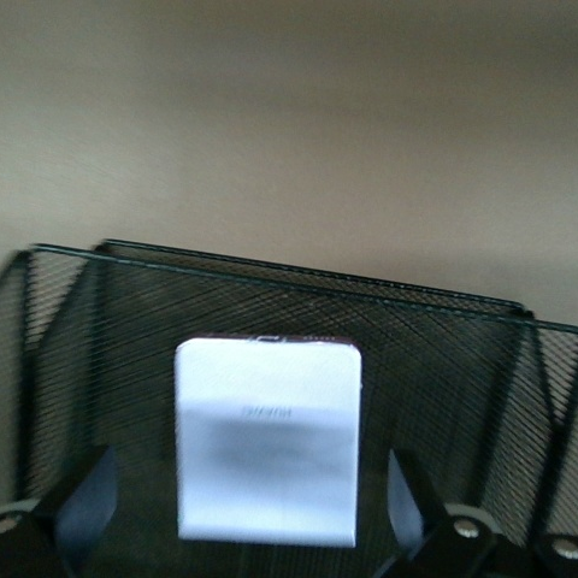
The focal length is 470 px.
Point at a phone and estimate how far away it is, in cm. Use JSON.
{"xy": [267, 434], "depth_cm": 18.4}
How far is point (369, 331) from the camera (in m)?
0.261
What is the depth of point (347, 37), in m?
0.247
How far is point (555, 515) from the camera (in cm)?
21.1
